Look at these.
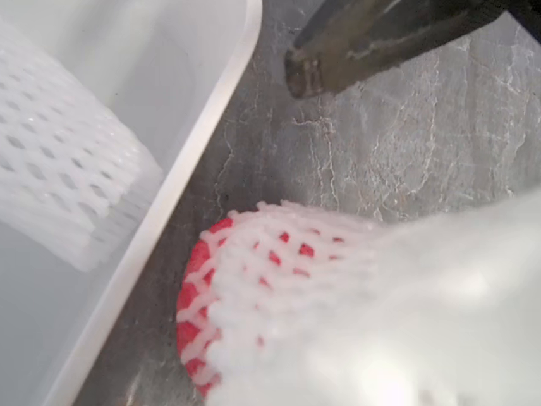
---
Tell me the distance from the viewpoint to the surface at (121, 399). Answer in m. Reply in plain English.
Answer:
The surface at (121, 399) lies at roughly 0.173 m from the camera.
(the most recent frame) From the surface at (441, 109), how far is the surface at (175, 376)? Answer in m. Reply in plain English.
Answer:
A straight line from the surface at (441, 109) to the surface at (175, 376) would be 0.190 m long.
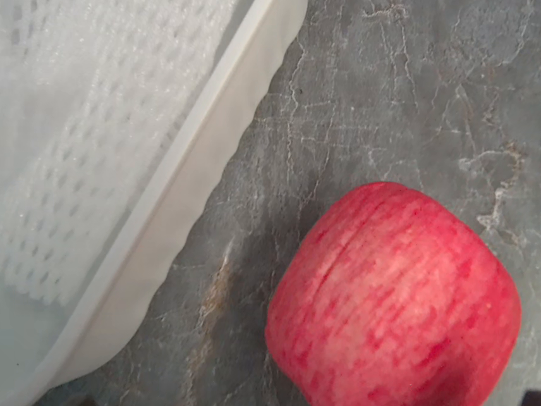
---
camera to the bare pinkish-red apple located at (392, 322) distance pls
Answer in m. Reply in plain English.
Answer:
The camera sees the bare pinkish-red apple located at (392, 322) at a depth of 0.111 m.
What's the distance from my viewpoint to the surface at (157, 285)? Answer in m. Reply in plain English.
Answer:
The camera depth at the surface at (157, 285) is 0.188 m.
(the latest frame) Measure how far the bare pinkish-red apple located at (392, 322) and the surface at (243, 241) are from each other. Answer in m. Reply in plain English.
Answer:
Measured in 3D, the distance from the bare pinkish-red apple located at (392, 322) to the surface at (243, 241) is 0.099 m.
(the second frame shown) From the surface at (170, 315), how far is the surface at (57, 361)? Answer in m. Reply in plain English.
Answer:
A string stretched from the surface at (170, 315) to the surface at (57, 361) would measure 0.065 m.
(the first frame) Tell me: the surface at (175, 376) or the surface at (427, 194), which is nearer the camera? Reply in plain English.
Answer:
Between the surface at (427, 194) and the surface at (175, 376), the nearer to the camera turns out to be the surface at (175, 376).
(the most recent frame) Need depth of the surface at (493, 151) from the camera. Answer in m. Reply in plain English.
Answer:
Seen from the camera, the surface at (493, 151) lies at a depth of 0.186 m.
